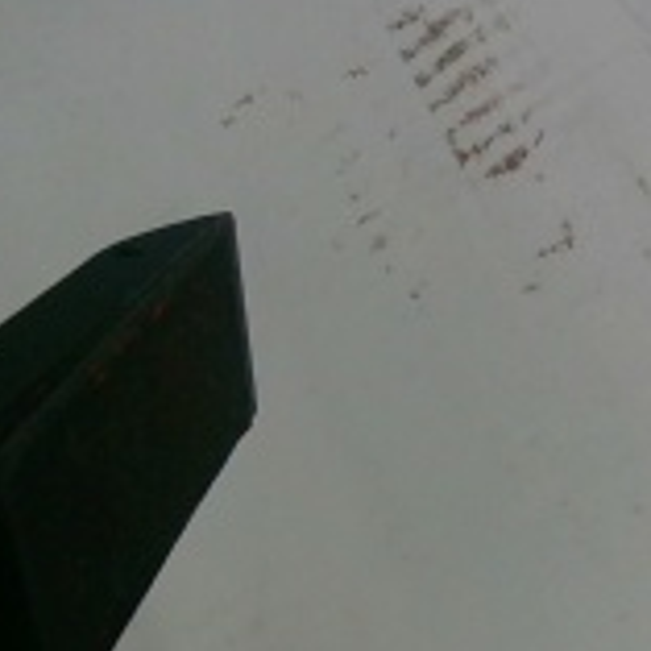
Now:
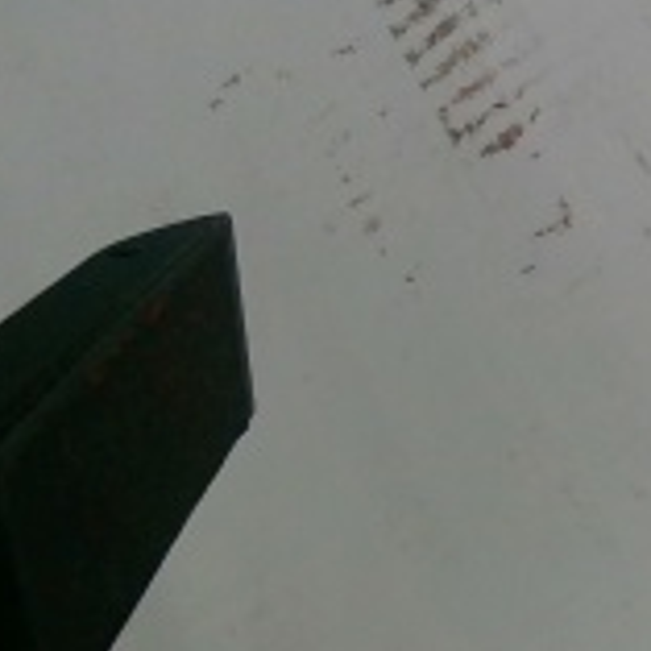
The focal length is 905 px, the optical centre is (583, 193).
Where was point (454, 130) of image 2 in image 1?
[460, 151]
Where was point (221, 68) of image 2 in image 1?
[235, 87]
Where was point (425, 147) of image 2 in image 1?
[432, 167]
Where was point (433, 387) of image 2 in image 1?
[435, 402]
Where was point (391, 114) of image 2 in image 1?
[400, 134]
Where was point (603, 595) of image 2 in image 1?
[598, 608]
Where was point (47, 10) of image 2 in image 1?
[65, 27]
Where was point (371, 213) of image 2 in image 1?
[378, 230]
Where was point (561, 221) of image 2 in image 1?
[563, 242]
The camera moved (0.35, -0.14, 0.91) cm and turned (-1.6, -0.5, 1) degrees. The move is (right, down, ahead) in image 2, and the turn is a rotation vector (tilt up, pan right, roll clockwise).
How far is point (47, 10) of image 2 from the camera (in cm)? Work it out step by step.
Same point in image 1: (65, 27)
Lens distortion: small
Without the rotation = (65, 27) rotated by (1.6, 0.5, -1) degrees = (70, 11)
Parallax in x = 70 - 47 = 23 px
Pixels from centre = 70 - 583 = -513 px
Depth = (focal length · move right - pixels from centre · move ahead) / parallax = (905 · 0.35 - (-513) · 0.91) / 23 = (316.75 - (-466.83)) / 23 = 783.58 / 23 = 34.1 cm
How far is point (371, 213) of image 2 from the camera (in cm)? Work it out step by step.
Same point in image 1: (378, 230)
Lens distortion: small
Without the rotation = (378, 230) rotated by (1.6, 0.5, -1) degrees = (387, 208)
Parallax in x = 387 - 371 = 16 px
Pixels from centre = 387 - 583 = -196 px
Depth = (focal length · move right - pixels from centre · move ahead) / parallax = (905 · 0.35 - (-196) · 0.91) / 16 = (316.75 - (-178.36)) / 16 = 495.11 / 16 = 30.9 cm
